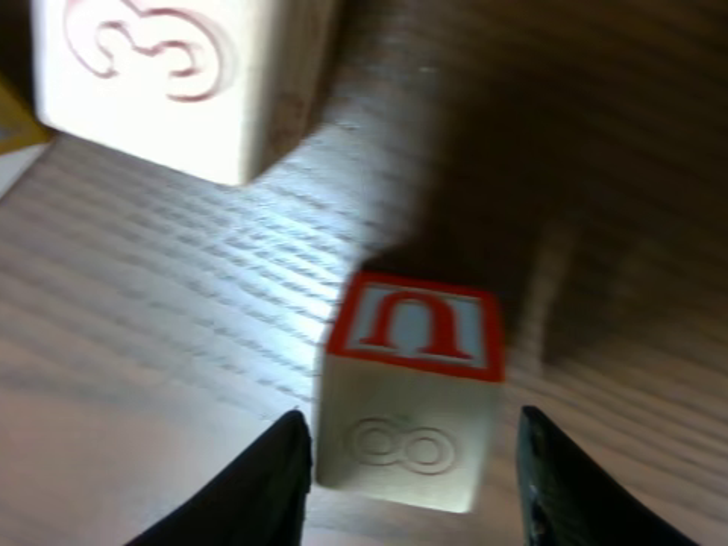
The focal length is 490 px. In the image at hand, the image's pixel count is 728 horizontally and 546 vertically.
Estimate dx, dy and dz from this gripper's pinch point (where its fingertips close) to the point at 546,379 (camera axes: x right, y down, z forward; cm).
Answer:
(3.3, -1.1, 1.2)

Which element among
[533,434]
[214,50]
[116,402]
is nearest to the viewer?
[214,50]

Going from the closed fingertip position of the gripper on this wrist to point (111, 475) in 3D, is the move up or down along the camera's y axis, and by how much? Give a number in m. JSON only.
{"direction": "down", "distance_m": 0.024}

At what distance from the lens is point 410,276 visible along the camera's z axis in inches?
4.00

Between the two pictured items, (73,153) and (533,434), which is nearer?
(533,434)

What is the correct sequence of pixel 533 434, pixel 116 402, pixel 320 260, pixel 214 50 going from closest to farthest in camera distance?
pixel 214 50 → pixel 533 434 → pixel 320 260 → pixel 116 402

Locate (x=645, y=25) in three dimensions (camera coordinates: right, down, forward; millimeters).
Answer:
(45, -39, 74)

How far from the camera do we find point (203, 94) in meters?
0.062

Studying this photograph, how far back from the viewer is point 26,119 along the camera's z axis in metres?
0.100

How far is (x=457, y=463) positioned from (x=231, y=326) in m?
0.061

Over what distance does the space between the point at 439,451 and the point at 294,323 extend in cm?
4.6

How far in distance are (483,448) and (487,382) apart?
1.3cm

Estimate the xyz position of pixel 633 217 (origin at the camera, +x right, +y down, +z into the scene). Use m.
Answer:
(0.050, -0.010, 0.087)

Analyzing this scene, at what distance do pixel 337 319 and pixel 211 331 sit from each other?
0.045m

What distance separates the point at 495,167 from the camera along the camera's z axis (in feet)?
0.291

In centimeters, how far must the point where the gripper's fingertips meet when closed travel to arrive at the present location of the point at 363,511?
5.3

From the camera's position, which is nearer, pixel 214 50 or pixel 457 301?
pixel 214 50

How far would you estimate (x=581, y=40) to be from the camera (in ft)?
0.253

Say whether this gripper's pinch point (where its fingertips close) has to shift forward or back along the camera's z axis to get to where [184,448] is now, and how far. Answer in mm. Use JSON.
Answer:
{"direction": "forward", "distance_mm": 43}

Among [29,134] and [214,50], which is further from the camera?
[29,134]

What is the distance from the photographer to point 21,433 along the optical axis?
146mm

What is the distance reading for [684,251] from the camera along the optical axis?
0.088 meters

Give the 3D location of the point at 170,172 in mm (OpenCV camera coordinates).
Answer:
(-39, -20, 102)

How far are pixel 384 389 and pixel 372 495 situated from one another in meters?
0.024

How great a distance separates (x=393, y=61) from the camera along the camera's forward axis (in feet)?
0.276

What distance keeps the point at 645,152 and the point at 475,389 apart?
51mm

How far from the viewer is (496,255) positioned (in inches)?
3.78
